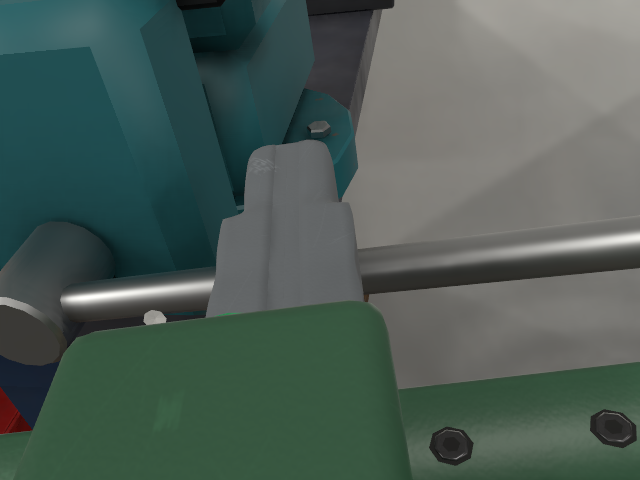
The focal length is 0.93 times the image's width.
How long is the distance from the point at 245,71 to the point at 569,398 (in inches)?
8.84

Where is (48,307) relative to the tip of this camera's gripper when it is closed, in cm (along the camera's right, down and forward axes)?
(-7.2, 3.3, 1.5)

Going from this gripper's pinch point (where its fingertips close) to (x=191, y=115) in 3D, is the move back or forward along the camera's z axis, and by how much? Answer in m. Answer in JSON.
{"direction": "forward", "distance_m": 0.036}

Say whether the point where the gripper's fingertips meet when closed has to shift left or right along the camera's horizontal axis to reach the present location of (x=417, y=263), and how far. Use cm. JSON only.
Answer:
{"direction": "right", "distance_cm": 3.0}

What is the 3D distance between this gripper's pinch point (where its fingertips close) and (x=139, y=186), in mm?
55

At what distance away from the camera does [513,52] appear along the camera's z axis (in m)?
0.794

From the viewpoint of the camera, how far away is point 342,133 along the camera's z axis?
339 millimetres

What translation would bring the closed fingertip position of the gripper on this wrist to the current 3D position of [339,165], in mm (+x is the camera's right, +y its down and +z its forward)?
(17, -26, 164)

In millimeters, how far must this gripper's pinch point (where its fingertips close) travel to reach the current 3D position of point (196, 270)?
38

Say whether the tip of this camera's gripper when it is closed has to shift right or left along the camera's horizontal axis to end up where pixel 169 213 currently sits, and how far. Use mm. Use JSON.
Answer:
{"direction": "left", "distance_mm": 42}

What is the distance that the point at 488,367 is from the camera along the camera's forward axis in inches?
47.04

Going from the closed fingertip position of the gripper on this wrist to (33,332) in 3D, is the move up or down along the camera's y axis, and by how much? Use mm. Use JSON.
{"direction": "down", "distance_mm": 41}

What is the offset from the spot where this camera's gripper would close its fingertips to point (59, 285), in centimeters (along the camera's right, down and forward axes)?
(-7.2, 2.7, 2.1)

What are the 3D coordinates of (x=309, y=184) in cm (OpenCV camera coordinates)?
(-0.2, -1.2, 13.2)

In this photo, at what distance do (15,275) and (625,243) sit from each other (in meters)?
0.163

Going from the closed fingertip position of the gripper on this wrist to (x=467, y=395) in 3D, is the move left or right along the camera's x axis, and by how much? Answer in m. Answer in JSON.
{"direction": "right", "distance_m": 0.024}

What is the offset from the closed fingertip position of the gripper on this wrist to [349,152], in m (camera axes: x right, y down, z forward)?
(0.023, -0.035, 0.177)

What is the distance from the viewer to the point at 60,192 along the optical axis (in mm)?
189

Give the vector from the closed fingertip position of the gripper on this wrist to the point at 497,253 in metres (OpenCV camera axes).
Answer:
(0.048, 0.017, -0.017)
